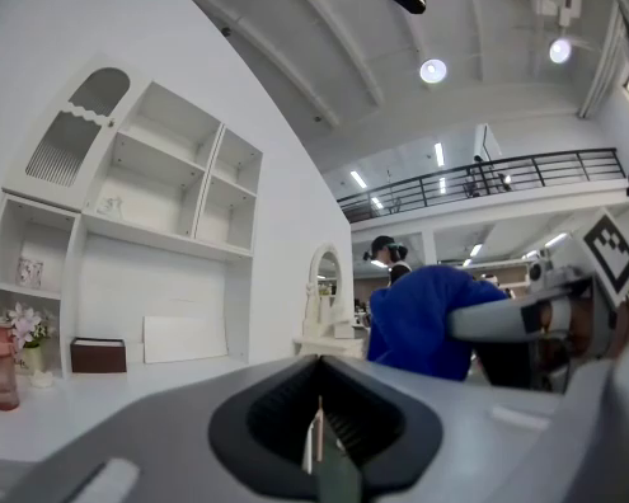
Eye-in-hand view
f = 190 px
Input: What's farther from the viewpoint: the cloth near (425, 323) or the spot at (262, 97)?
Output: spot at (262, 97)
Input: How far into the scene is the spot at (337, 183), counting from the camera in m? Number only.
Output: 6.02
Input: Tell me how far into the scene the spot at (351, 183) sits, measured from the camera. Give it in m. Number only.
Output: 5.93
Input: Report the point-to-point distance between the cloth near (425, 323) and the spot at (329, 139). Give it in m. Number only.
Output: 6.31
